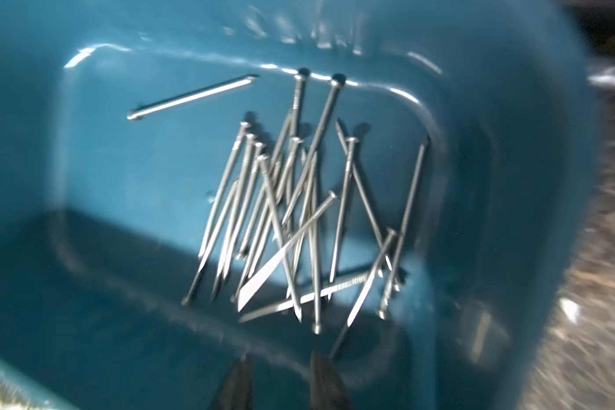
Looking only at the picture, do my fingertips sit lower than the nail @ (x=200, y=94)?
yes
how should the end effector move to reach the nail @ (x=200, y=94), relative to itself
4.2 centimeters to the left, 6.4 centimeters up, 10.0 centimeters forward
